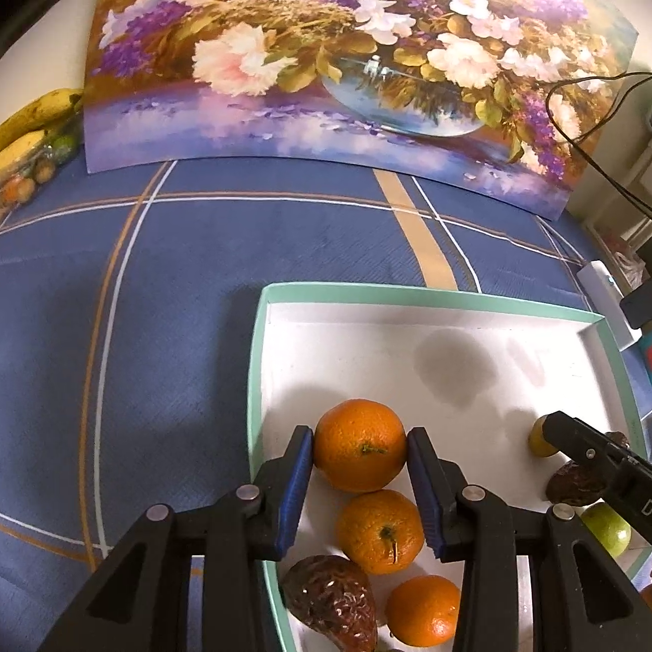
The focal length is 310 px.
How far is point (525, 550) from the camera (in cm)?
6.0
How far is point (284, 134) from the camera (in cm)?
21.7
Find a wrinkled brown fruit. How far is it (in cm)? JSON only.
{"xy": [331, 597], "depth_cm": 8.3}
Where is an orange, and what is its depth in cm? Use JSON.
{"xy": [360, 444], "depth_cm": 10.8}
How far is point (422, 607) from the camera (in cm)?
8.9
